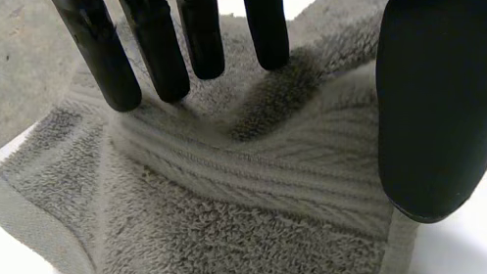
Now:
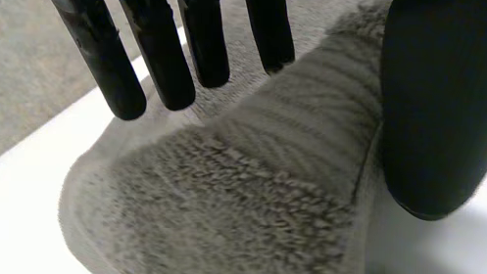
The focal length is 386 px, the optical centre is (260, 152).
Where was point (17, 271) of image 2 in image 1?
out of view
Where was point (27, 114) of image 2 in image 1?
out of view
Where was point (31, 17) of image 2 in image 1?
out of view
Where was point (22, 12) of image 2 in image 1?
out of view
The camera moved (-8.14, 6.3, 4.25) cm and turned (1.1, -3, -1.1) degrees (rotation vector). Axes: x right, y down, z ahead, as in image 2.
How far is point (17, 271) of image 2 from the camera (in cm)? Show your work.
Match in image 1: out of view, so can't triangulate
Depth by eye ≈ 36.7 cm
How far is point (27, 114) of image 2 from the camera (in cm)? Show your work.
Match in image 1: out of view, so can't triangulate
Depth by eye ≈ 57.2 cm
